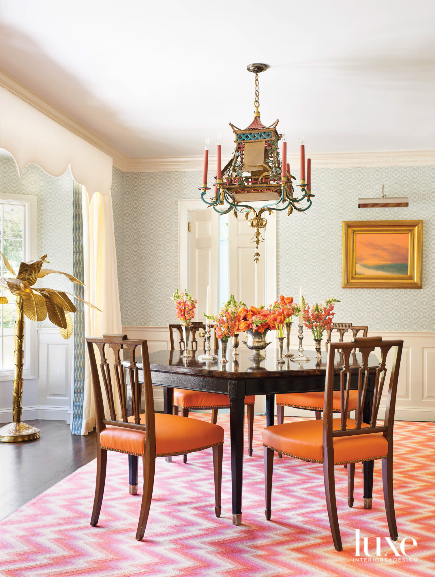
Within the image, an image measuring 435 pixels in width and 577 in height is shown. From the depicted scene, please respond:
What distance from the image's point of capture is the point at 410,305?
527 cm

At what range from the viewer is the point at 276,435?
2.63 m

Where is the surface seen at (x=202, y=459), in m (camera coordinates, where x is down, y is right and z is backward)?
(1.33, -0.12, -3.88)

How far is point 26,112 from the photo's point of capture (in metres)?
3.59

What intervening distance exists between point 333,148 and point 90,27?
3.07 m

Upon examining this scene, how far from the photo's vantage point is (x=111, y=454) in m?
3.93

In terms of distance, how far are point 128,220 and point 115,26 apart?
3.03m

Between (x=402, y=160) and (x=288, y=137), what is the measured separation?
1320 mm

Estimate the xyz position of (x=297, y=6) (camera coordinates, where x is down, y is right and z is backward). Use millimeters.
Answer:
(-1480, 422, -2619)

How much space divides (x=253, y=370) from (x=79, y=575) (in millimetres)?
1225

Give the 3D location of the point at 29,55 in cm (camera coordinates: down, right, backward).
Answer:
(-147, -119, -315)

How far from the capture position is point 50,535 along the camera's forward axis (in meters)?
2.49

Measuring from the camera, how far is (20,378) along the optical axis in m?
4.21

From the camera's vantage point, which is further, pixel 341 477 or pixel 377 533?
pixel 341 477

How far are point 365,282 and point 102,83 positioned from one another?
329 cm

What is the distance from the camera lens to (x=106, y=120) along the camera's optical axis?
4.41m

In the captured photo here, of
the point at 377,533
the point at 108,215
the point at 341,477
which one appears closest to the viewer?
the point at 377,533

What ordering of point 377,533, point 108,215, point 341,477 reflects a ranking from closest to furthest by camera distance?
point 377,533 → point 341,477 → point 108,215

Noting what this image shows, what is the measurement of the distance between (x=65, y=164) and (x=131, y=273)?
1.84 m

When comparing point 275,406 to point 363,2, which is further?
point 275,406

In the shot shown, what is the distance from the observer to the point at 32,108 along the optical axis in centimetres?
370

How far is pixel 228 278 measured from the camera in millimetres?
5668

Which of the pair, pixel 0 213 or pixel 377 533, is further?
pixel 0 213
